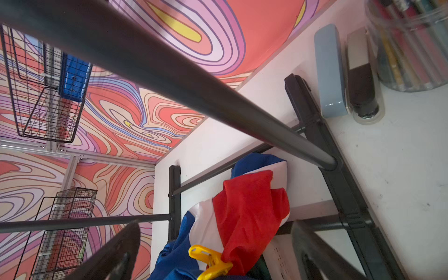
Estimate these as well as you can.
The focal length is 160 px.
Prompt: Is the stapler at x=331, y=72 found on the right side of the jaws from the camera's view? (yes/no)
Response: yes

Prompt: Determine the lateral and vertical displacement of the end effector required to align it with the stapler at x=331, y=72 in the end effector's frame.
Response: right by 19.5cm, up by 6.4cm

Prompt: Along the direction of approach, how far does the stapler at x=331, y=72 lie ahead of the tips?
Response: 22.6cm

